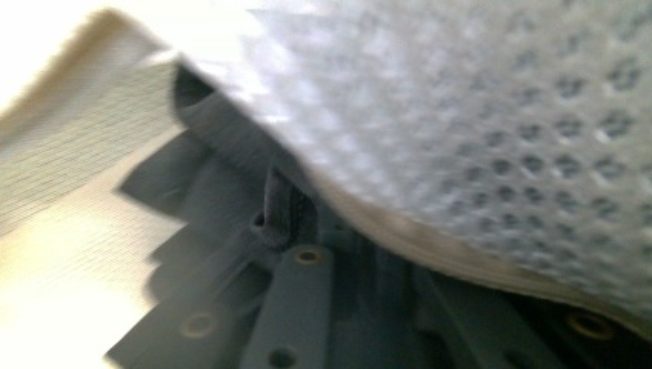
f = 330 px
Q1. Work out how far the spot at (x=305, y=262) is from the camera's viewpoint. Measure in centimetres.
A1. 7.0 cm

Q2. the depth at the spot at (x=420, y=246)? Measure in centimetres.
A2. 6.9 cm

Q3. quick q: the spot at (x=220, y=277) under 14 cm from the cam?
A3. yes

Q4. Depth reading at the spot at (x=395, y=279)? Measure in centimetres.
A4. 7.6 cm

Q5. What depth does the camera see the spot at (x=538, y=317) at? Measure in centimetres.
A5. 6.2 cm

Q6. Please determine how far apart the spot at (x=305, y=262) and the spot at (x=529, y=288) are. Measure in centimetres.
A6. 4.4 cm

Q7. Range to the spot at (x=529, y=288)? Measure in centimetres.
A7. 6.4 cm

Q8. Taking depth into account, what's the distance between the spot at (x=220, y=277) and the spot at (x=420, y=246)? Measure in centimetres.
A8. 4.2 cm

